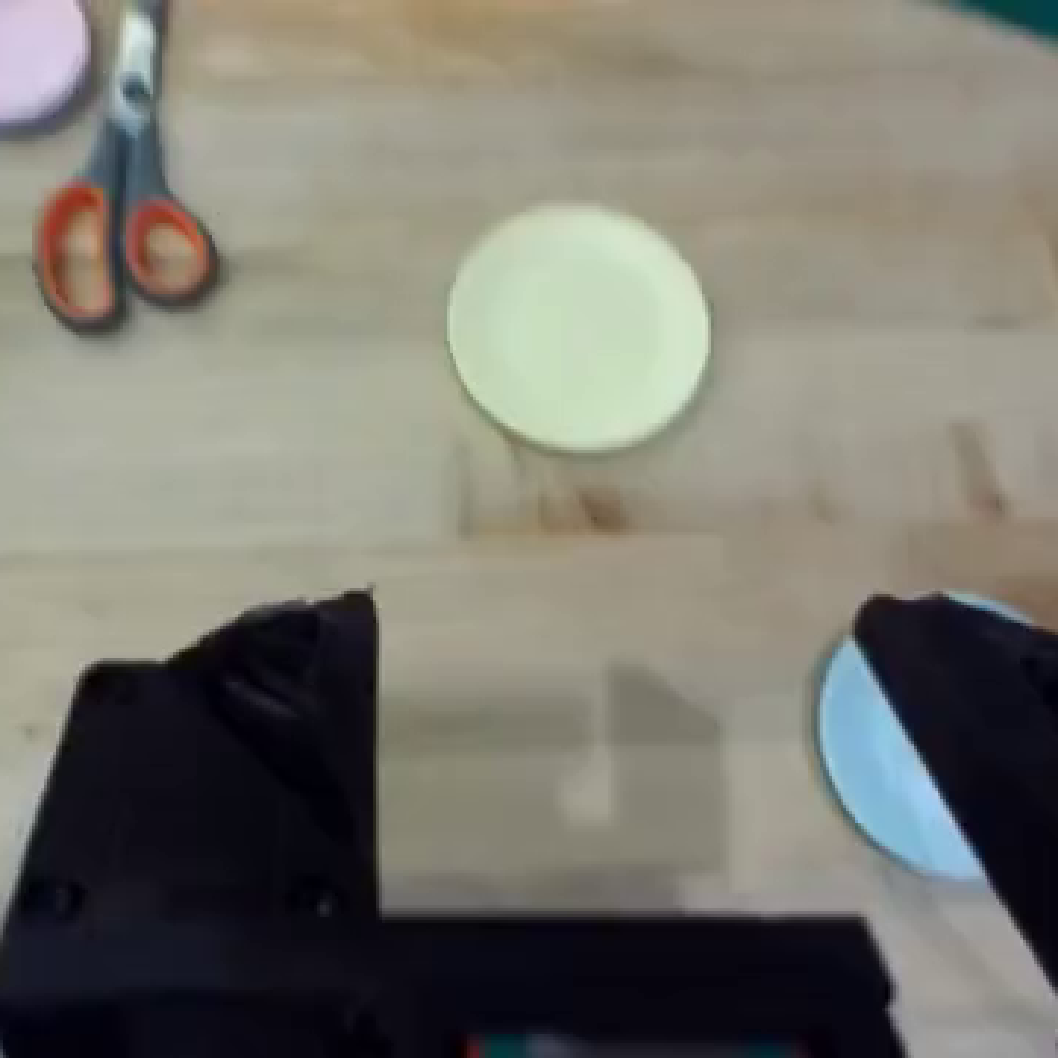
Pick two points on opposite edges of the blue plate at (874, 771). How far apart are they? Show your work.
Real span ≈ 8.8 cm
Edge pixels: (823, 677), (934, 878)
Apparent span = sqrt((934 - 823)^2 + (878 - 677)^2) = 230 px
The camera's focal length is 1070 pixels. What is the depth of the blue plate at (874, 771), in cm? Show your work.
Depth = focal length * real span / apparent span = 1070 * 8.8 / 230 = 40.9 cm
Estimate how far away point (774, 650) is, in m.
0.448
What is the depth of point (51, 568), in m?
0.447
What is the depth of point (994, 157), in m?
0.504
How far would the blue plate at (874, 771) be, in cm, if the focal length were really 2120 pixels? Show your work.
Depth = focal length * real span / apparent span = 2120 * 8.8 / 230 = 81.1 cm
